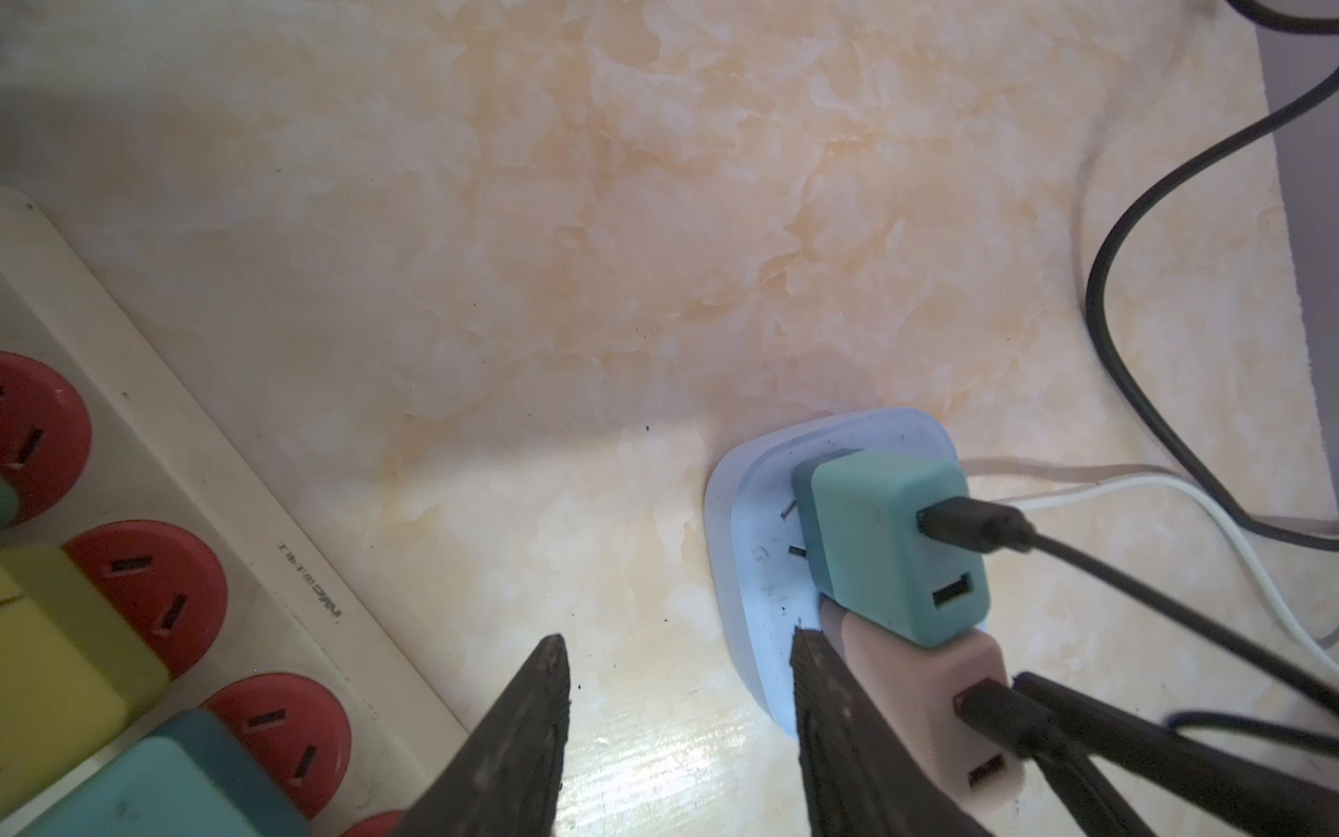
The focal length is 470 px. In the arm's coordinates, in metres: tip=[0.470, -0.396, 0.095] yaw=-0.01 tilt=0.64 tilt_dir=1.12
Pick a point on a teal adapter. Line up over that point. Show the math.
Teal adapter: at (913, 582)
Going straight down, the gripper lands at: (608, 577)
Gap right in the image ≈ 0.064 m
Gap up in the image ≈ 0.011 m
Image right, in the arm's axes = (cos(yaw), sin(yaw)) = (cos(-0.01), sin(-0.01)) = (1.000, -0.010)
Image up, in the arm's axes = (-sin(yaw), cos(yaw)) = (0.010, 1.000)
Move = gap right × image right + gap up × image up = 0.064 × (1.000, -0.010) + 0.011 × (0.010, 1.000) = (0.064, 0.010) m
Target = tip + move = (0.470, -0.396) + (0.064, 0.010) = (0.534, -0.386) m
Distance to move = √(0.064² + 0.010²) = 0.065 m
Lined up before moving (within 0.02 m)? 0.065 ≥ 0.02, so no
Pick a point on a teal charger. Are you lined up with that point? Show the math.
Teal charger: at (183, 782)
Going straight down, the gripper lands at: (608, 577)
Gap right in the image ≈ -0.089 m
Gap up in the image ≈ -0.016 m
Image right, in the arm's axes = (cos(yaw), sin(yaw)) = (cos(-0.01), sin(-0.01)) = (1.000, -0.010)
Image up, in the arm's axes = (-sin(yaw), cos(yaw)) = (0.010, 1.000)
Move = gap right × image right + gap up × image up = -0.089 × (1.000, -0.010) + (-0.016) × (0.010, 1.000) = (-0.089, -0.015) m
Target = tip + move = (0.470, -0.396) + (-0.089, -0.015) = (0.381, -0.411) m
Distance to move = √((-0.089)² + (-0.015)²) = 0.090 m
Lined up (within 0.02 m)? 0.090 ≥ 0.02, so no
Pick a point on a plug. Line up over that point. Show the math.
Plug: at (913, 681)
Going straight down, the gripper lands at: (608, 577)
Gap right in the image ≈ 0.065 m
Gap up in the image ≈ -0.013 m
Image right, in the arm's axes = (cos(yaw), sin(yaw)) = (cos(-0.01), sin(-0.01)) = (1.000, -0.010)
Image up, in the arm's axes = (-sin(yaw), cos(yaw)) = (0.010, 1.000)
Move = gap right × image right + gap up × image up = 0.065 × (1.000, -0.010) + (-0.013) × (0.010, 1.000) = (0.065, -0.014) m
Target = tip + move = (0.470, -0.396) + (0.065, -0.014) = (0.535, -0.410) m
Distance to move = √(0.065² + (-0.014)²) = 0.066 m
Lined up before moving (within 0.02 m)? 0.066 ≥ 0.02, so no
